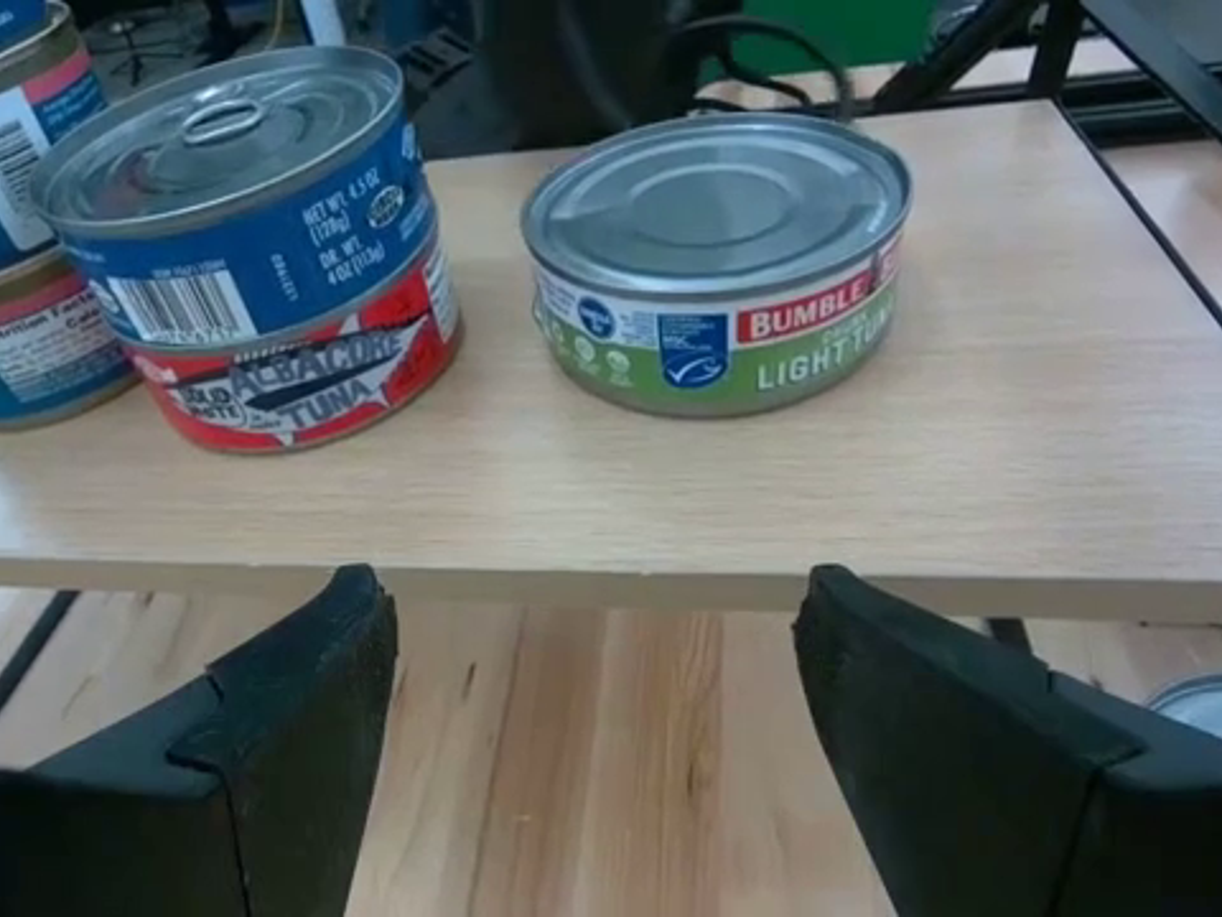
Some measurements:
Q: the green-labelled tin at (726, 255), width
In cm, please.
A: Probably around 7.3 centimeters.
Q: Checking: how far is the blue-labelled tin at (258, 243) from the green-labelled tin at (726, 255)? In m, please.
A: I get 0.092 meters.
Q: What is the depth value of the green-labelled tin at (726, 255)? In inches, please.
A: About 6.5 inches from the camera.
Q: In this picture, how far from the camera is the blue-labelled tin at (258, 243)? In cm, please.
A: I'd estimate 16.0 centimeters.
